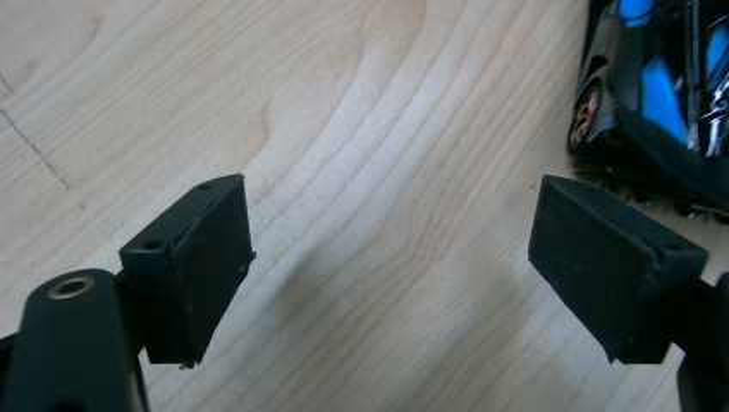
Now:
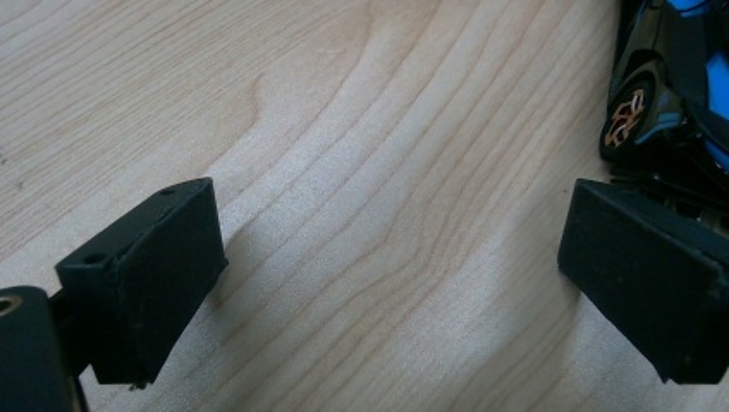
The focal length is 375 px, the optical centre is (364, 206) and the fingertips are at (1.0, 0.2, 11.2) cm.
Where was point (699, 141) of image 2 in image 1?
[631, 139]
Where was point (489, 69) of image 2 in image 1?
[468, 80]
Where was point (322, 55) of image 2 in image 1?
[321, 78]
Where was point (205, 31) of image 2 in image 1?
[220, 64]
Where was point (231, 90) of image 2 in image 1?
[245, 115]
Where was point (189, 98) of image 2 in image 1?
[211, 125]
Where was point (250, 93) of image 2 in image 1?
[261, 116]
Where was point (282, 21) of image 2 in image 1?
[285, 50]
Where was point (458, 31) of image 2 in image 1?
[439, 47]
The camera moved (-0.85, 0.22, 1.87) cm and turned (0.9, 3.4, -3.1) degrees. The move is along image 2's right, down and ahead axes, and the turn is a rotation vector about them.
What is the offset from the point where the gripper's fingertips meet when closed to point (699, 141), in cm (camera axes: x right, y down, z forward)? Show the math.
Same point in image 1: (631, 139)
Lens distortion: small
With the camera's turn undone = (631, 139) rotated by (-0.9, -3.4, 3.1) degrees = (601, 161)
Shift in x = 601 - 699 = -98 px
Pixels from centre = 601 - 364 = 237 px
Depth = (focal length * move right - pixels from centre * move ahead) / shift = (375 * (-0.85) - 237 * 1.87) / (-98) = (-318.75 - 443.19) / (-98) = -761.94 / (-98) = 7.8 cm
Right of the camera = (x - centre x) * depth / focal length = (699 - 364) * 7.8 / 375 = 7.0 cm
Down from the camera = (y - centre y) * depth / focal length = (141 - 206) * 7.8 / 375 = -1.4 cm
Offset = (right, down, depth) - fingertips = (7.0, -1.4, 7.8) - (1.0, 0.2, 11.2) = (6.0, -1.6, -3.4) cm
If I closed now, would that point be between the fingertips? no
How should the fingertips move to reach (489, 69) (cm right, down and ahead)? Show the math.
Same point in image 1: (468, 80)
Lens distortion: small
With the camera's turn undone = (468, 80) rotated by (-0.9, -3.4, 3.1) degrees = (450, 93)
Shift in x = 450 - 489 = -39 px
Pixels from centre = 450 - 364 = 86 px
Depth = (focal length * move right - pixels from centre * move ahead) / shift = (375 * (-0.85) - 86 * 1.87) / (-39) = (-318.75 - 160.82) / (-39) = -479.57 / (-39) = 12.3 cm
Right of the camera = (x - centre x) * depth / focal length = (489 - 364) * 12.3 / 375 = 4.1 cm
Down from the camera = (y - centre y) * depth / focal length = (69 - 206) * 12.3 / 375 = -4.5 cm
Offset = (right, down, depth) - fingertips = (4.1, -4.5, 12.3) - (1.0, 0.2, 11.2) = (3.1, -4.7, 1.1) cm
If I closed now, would that point be between the fingertips? no
